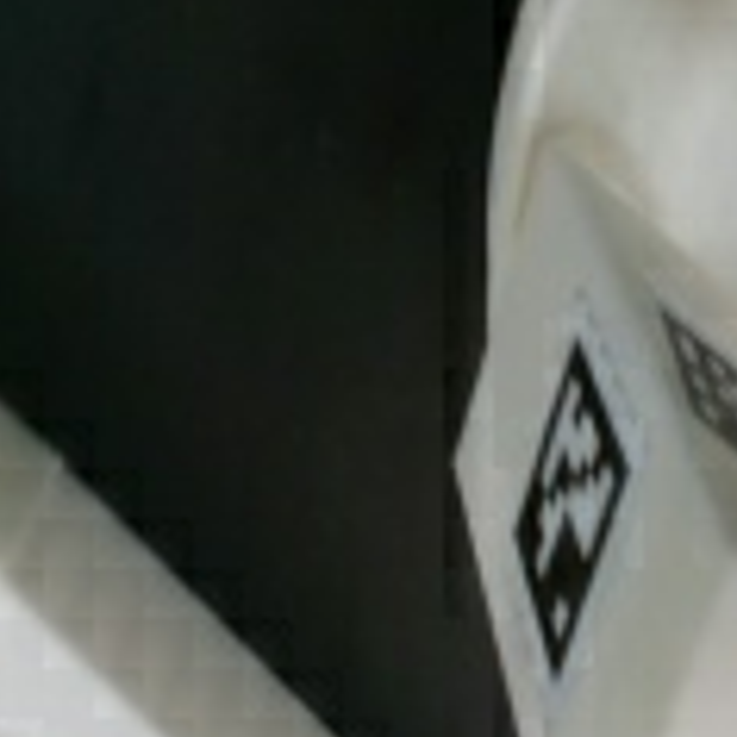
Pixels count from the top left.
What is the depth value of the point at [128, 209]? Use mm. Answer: 211mm
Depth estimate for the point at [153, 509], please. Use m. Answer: 0.224m
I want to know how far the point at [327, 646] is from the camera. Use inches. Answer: 8.9in
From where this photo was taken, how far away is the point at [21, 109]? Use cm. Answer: 20.9cm
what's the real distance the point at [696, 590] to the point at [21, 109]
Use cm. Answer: 15.5cm
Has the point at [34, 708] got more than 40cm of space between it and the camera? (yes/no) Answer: no
